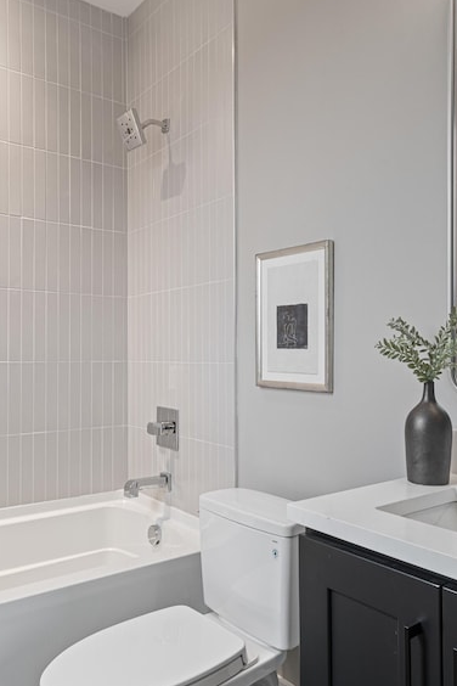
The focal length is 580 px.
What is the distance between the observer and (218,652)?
1.39m

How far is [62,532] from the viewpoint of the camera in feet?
8.15

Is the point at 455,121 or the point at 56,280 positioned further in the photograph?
the point at 56,280

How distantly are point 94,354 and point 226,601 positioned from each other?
142 centimetres

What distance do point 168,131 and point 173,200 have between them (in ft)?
0.96

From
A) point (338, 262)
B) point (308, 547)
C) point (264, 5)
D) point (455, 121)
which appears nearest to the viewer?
point (308, 547)

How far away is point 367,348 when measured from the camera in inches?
62.0

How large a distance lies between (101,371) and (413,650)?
2081 mm

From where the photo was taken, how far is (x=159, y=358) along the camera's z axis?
2.54m

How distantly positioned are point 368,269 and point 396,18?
636 millimetres

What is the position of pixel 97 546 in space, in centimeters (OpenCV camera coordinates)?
(-57, 90, 256)

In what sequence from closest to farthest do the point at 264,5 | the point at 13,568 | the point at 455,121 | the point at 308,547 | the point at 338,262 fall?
the point at 308,547
the point at 455,121
the point at 338,262
the point at 264,5
the point at 13,568

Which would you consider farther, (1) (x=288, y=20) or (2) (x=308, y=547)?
(1) (x=288, y=20)

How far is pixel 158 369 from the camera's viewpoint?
2.55 m

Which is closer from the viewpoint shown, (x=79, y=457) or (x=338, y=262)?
(x=338, y=262)

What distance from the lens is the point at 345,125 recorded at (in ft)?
5.41

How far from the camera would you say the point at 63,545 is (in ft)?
8.14

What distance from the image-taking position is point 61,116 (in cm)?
266

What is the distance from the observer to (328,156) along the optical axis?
1704mm

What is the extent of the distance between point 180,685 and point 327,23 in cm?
179

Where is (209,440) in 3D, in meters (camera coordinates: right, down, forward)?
(-0.07, 0.37, 2.19)

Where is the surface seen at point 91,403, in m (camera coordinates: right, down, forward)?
(-0.63, 0.28, 2.71)

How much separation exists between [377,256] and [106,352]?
1580 millimetres
